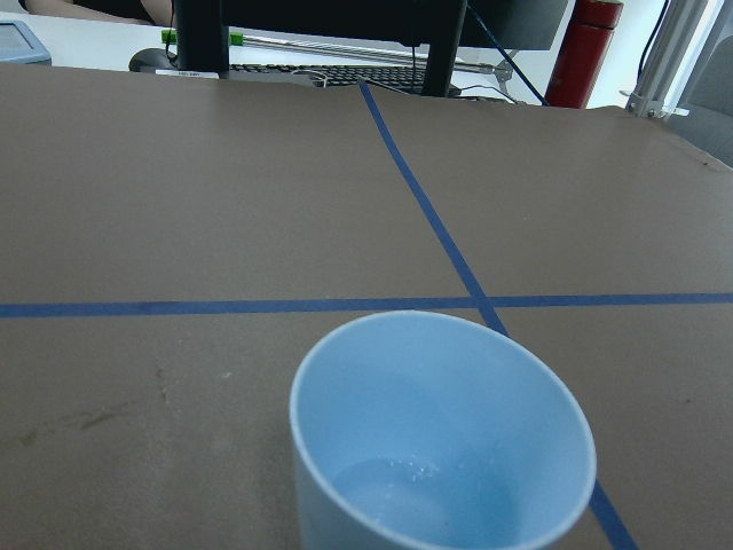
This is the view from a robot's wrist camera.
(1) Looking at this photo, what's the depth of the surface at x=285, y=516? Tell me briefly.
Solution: Roughly 0.192 meters.
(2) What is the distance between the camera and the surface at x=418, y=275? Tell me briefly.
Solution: About 0.330 meters.
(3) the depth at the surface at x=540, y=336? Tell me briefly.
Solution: 0.297 meters from the camera.
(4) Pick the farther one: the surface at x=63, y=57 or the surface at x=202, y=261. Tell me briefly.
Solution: Looks like the surface at x=63, y=57.
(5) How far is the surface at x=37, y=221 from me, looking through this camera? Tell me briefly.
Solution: Close to 0.320 meters.
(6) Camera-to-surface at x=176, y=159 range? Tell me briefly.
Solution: About 0.414 meters.
